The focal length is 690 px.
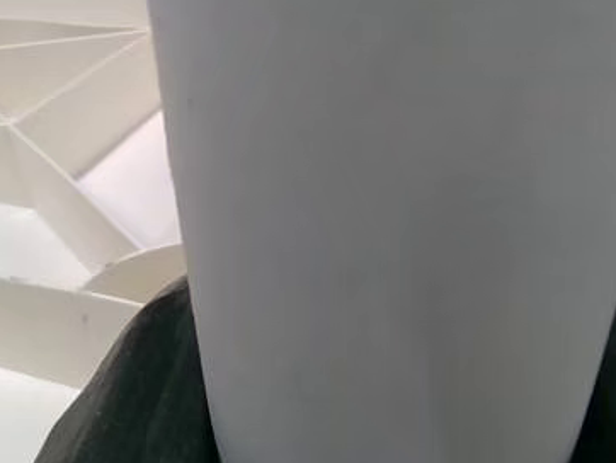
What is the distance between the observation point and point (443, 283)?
52mm

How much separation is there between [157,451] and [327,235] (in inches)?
0.91

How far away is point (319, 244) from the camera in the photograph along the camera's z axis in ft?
0.172

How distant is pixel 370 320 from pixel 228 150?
0.056 ft

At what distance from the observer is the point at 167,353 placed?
0.211 ft

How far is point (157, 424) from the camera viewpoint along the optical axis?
58 mm

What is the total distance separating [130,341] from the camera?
0.068 metres

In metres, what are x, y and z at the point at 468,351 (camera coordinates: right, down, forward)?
(0.012, 0.009, 0.053)

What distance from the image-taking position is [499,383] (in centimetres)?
5.4

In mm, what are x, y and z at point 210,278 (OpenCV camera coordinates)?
(-8, 4, 57)

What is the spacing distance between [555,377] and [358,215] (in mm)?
21

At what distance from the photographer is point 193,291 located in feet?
0.196

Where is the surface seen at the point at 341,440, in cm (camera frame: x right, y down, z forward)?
(0.3, 1.7, 5.7)

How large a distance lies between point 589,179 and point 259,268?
1.03 inches

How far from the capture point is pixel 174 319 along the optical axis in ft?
0.224

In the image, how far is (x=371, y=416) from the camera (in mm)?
55
